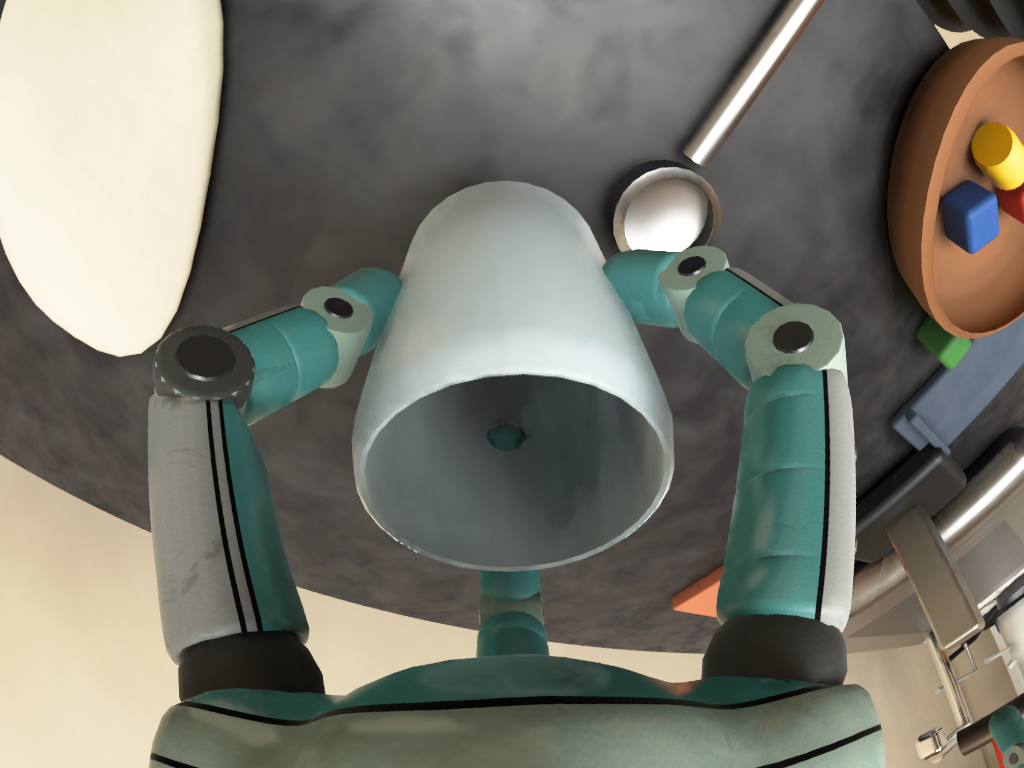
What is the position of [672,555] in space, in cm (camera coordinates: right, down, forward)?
(15.4, 16.5, 43.6)

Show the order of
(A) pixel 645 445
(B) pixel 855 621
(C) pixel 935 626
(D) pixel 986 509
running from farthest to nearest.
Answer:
(B) pixel 855 621 > (D) pixel 986 509 > (C) pixel 935 626 > (A) pixel 645 445

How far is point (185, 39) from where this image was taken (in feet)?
0.458

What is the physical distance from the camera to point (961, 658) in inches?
60.86

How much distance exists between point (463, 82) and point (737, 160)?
13.7cm

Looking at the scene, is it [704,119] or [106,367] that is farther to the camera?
[106,367]

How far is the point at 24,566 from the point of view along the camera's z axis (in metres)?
0.418

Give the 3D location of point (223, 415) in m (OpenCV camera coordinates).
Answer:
(-0.043, 0.005, 0.064)

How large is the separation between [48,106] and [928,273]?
1.536 ft

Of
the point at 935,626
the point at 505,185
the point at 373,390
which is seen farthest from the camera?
the point at 935,626

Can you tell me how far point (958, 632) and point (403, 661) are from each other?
0.732 metres

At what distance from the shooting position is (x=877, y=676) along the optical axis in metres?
1.221

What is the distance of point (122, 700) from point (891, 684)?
88.49 inches

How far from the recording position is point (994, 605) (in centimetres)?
92.2

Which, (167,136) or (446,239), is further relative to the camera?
(167,136)

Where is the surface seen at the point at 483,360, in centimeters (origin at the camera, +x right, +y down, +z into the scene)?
(-0.4, -0.4, 7.6)

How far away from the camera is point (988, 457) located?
1.224ft

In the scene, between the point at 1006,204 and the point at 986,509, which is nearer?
the point at 1006,204

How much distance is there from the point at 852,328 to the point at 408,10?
0.320 metres

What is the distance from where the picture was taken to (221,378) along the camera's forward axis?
6.8cm

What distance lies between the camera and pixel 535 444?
14.8cm

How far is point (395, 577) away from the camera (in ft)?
1.436

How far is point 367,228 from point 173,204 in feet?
0.333
